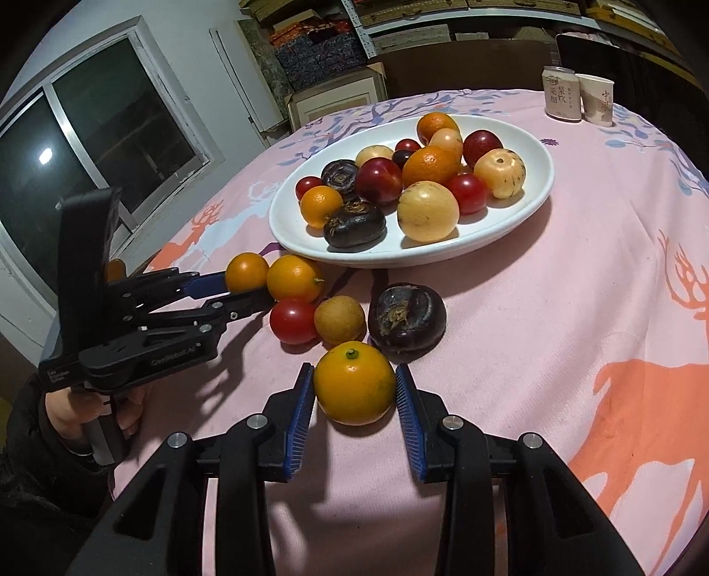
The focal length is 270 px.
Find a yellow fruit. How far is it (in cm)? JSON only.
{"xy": [353, 379], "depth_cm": 10.2}
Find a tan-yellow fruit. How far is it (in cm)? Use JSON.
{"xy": [426, 211], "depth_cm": 14.9}
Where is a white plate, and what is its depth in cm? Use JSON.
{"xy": [466, 236], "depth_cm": 12.9}
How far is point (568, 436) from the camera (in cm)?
7.8
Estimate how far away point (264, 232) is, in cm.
28.2
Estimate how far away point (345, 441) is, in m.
0.119
